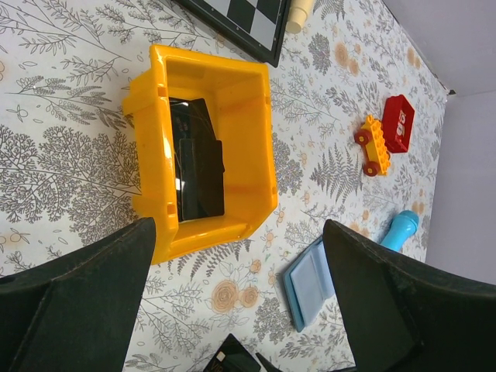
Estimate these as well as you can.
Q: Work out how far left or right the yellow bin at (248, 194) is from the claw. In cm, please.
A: 0.8 right
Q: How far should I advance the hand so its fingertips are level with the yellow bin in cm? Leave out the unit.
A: 12.2
